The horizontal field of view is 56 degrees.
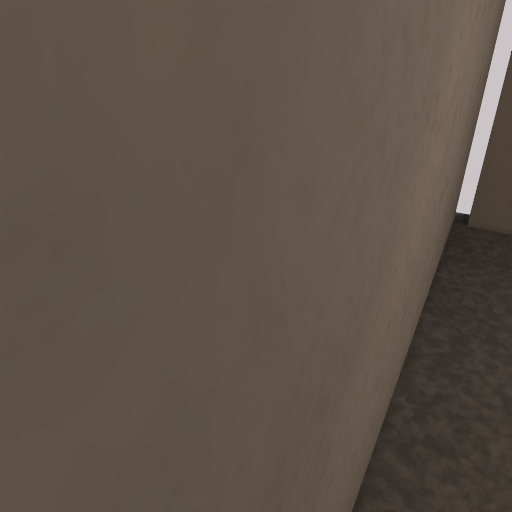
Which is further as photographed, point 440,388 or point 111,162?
point 440,388

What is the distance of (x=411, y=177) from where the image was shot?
0.913m

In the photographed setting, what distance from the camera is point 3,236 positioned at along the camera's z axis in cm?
14.6

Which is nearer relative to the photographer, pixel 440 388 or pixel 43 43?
pixel 43 43

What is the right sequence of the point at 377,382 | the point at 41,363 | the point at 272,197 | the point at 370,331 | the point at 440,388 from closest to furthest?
the point at 41,363 < the point at 272,197 < the point at 370,331 < the point at 377,382 < the point at 440,388

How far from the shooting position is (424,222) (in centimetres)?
136.7

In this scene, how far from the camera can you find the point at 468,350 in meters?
2.081

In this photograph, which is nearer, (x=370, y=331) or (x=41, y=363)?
(x=41, y=363)

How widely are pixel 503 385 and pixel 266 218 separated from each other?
1933 millimetres

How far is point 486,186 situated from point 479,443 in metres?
1.797

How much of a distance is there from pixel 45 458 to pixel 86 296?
6.5 centimetres

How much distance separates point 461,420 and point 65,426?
1847mm

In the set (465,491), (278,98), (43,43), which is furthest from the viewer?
(465,491)

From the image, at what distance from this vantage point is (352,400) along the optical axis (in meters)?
0.905

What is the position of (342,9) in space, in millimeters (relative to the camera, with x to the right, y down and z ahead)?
(66, -187, 363)

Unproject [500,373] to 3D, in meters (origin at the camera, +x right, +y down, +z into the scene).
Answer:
(1.002, 0.482, 1.961)

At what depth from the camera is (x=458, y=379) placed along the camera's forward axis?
76.02 inches

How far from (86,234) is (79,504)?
124 millimetres

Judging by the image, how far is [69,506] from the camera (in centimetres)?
20.6

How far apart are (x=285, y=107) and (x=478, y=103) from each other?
2598 millimetres

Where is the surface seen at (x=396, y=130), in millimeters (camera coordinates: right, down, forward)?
(196, -175, 669)

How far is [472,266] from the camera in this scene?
8.806 feet

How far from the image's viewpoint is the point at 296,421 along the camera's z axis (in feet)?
1.777
